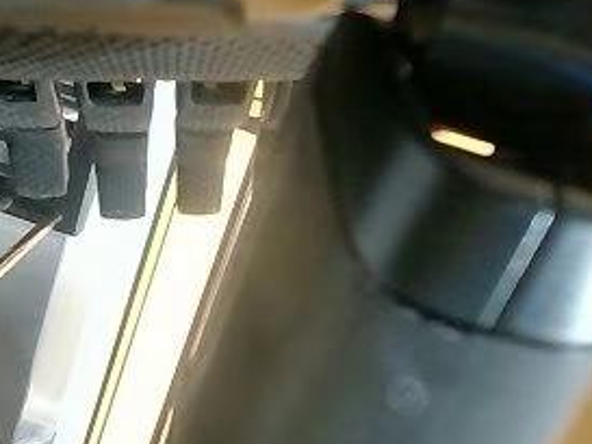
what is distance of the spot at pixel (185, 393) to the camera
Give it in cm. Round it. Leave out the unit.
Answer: 6
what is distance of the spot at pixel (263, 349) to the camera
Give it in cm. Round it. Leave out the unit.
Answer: 5
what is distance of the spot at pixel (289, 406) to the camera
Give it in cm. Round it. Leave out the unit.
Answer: 5
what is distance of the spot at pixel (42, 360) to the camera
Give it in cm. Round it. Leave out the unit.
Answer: 46
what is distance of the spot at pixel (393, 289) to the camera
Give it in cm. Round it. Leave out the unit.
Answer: 4
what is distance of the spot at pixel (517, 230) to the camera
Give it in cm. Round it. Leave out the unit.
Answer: 4
